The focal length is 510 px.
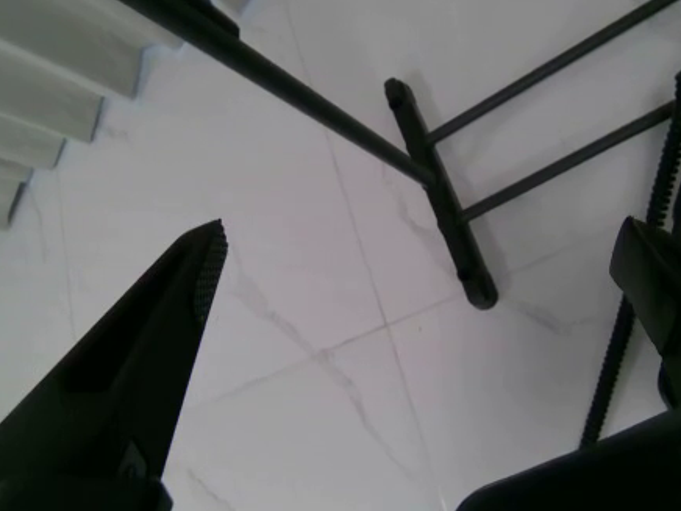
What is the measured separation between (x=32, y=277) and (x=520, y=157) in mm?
1260

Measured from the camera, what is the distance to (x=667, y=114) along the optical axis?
0.633 meters

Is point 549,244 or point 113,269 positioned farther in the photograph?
point 113,269

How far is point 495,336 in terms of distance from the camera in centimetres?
73.0

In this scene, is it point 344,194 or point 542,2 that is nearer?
point 542,2

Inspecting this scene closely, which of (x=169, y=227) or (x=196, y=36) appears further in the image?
(x=169, y=227)

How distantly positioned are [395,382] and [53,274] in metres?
0.974

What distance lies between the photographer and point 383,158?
2.133 feet

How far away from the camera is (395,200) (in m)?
0.848

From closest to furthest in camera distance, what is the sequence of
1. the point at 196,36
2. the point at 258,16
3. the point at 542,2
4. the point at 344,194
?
the point at 196,36
the point at 542,2
the point at 344,194
the point at 258,16

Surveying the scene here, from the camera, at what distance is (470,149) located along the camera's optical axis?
78.4cm

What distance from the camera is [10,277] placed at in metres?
1.435

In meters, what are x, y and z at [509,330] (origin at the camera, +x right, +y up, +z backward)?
(0.243, -0.108, -0.719)

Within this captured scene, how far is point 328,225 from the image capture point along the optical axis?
915 millimetres

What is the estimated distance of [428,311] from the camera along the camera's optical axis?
791 millimetres

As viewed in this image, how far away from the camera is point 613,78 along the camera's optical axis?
0.682 metres

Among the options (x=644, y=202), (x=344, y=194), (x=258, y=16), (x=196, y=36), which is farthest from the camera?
(x=258, y=16)

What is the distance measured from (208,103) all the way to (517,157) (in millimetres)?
694

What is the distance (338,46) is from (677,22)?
564 millimetres

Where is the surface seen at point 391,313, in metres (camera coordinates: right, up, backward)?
(0.083, -0.094, -0.827)

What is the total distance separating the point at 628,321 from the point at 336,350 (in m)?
0.455

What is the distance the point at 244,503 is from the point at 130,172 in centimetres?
77.3

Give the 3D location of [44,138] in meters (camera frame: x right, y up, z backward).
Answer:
(-0.735, 0.292, -1.316)
